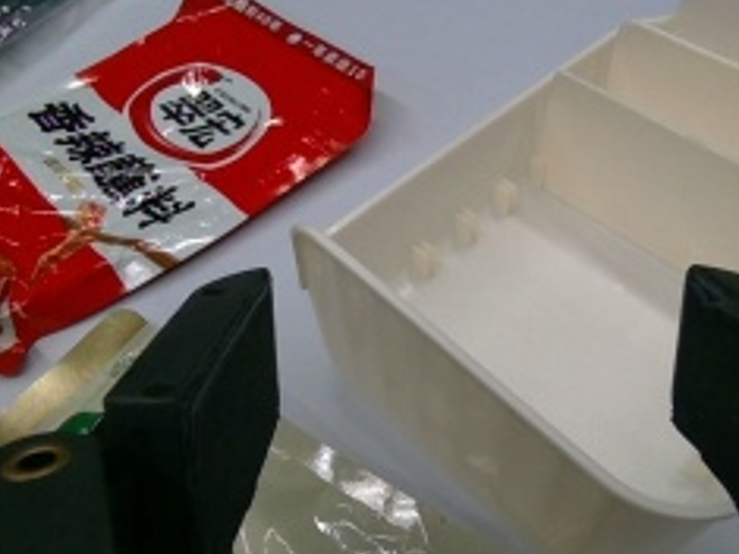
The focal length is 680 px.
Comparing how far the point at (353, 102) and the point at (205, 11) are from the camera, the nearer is the point at (353, 102).
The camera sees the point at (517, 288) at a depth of 27.2cm.
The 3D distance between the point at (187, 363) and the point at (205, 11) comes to 36.0cm.
